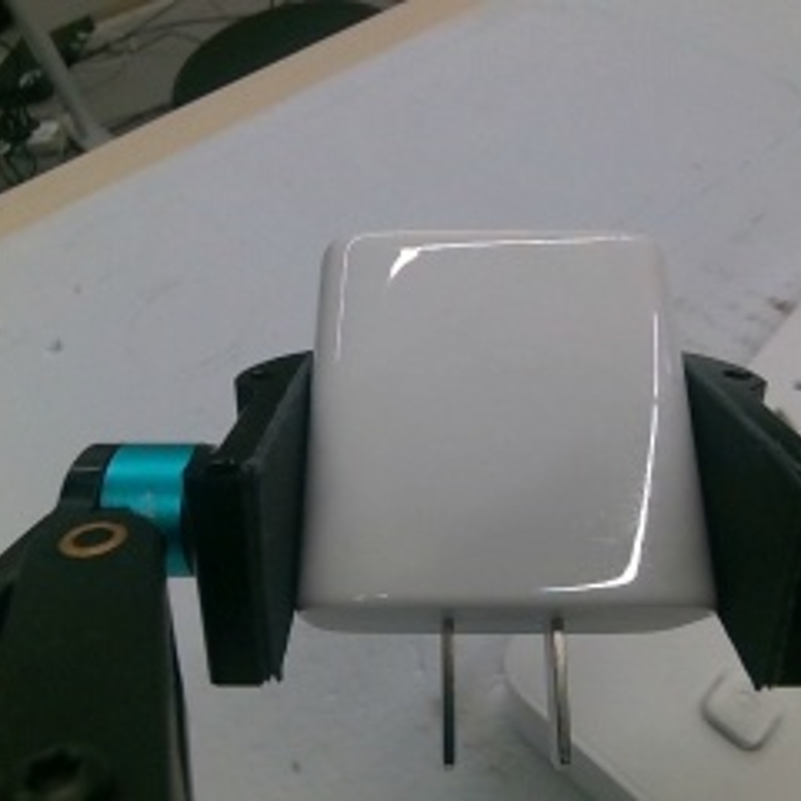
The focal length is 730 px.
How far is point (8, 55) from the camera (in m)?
2.146
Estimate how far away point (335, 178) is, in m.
0.322
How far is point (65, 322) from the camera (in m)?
0.288
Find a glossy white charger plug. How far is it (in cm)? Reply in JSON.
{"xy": [502, 512], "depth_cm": 9.2}
